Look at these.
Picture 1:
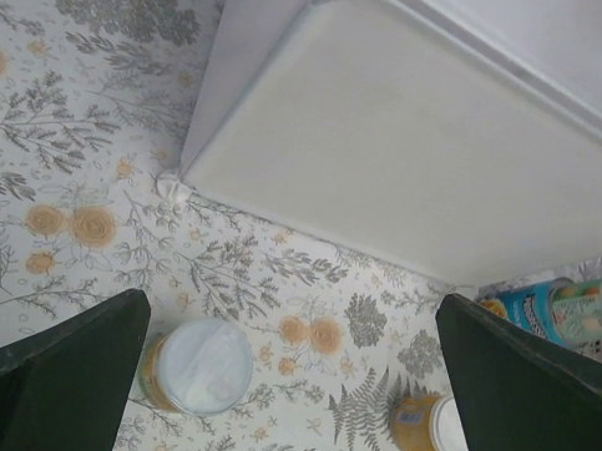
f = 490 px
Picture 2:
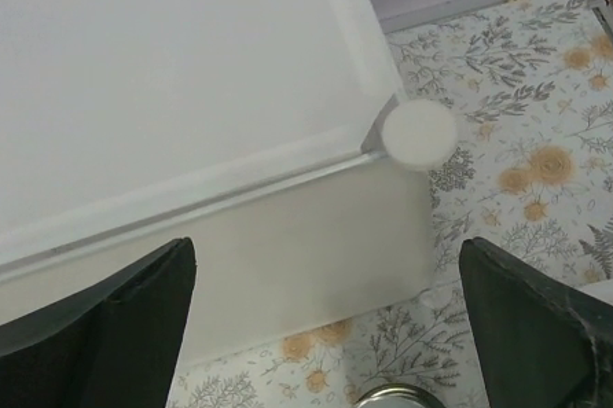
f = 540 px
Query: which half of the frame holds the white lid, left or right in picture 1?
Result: left
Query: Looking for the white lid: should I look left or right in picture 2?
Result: right
